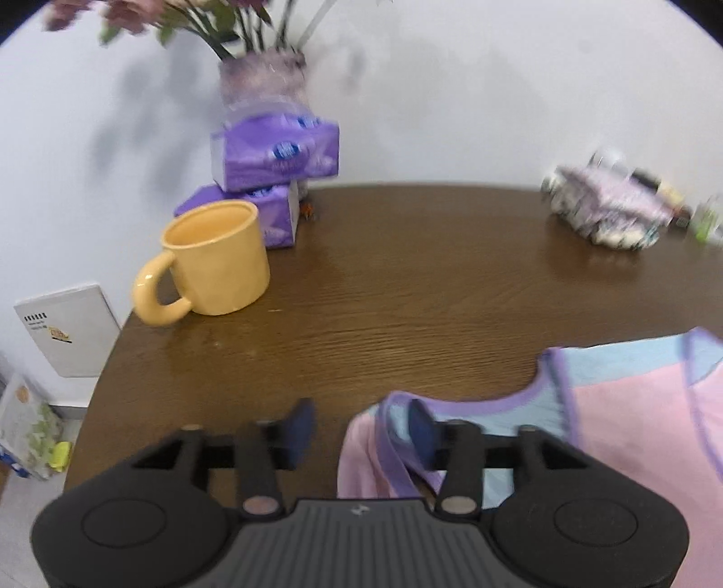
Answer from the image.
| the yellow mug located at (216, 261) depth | 26.1 centimetres |
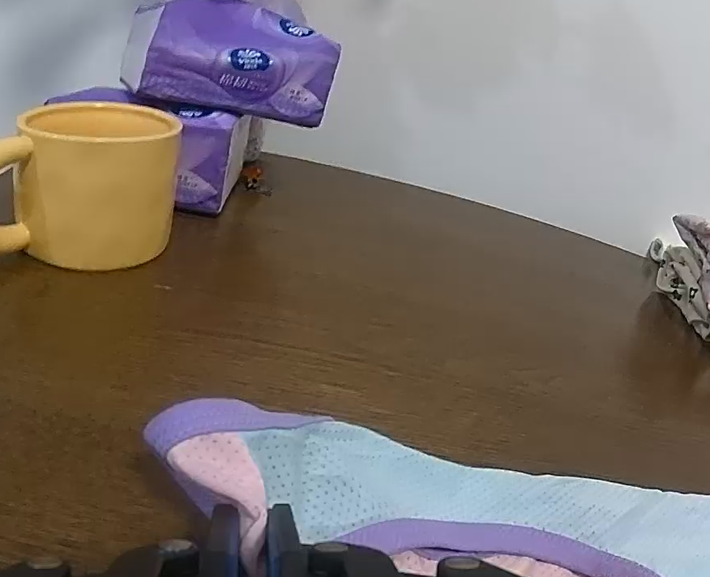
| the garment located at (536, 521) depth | 21.6 centimetres |
